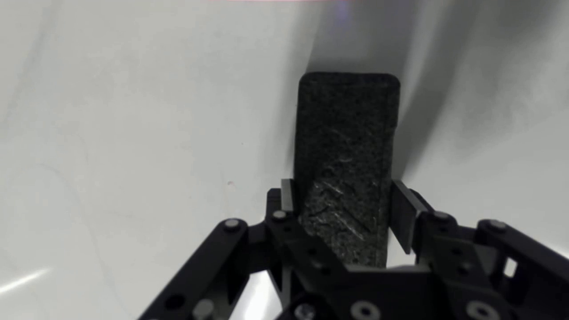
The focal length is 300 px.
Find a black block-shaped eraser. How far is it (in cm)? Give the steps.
Pixel: (344, 128)
Edges: (293, 163), (390, 171)
Apparent span = √((390 - 293)² + (171 - 163)²) = 97 px
Real span ≈ 4.9 cm
Depth = focal length · real span / apparent span = 300 · 4.9 / 97 = 15.2 cm
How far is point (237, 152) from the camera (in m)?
0.183
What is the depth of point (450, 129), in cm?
17.2
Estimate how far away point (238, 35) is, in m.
0.169
